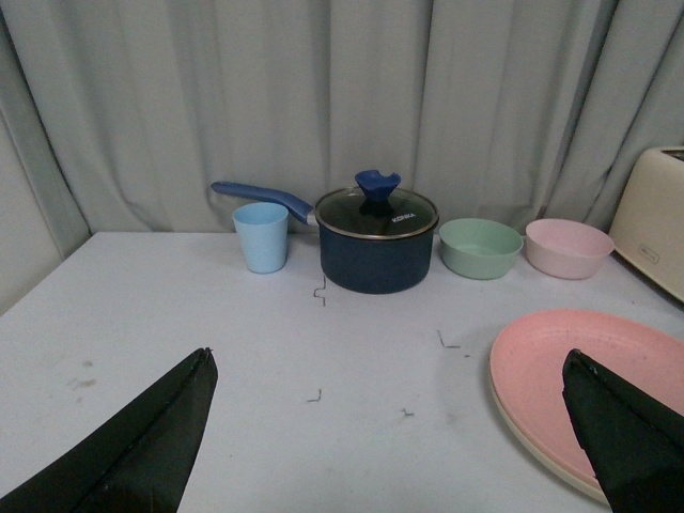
Q1. Does the pink plate located at (530, 350) sit on the left-hand side of the gripper in this picture? (Y/N)
A1. N

Q2. How far should the end effector advance along its axis to be level with the pink plate located at (530, 350)?
A2. About 0.267 m

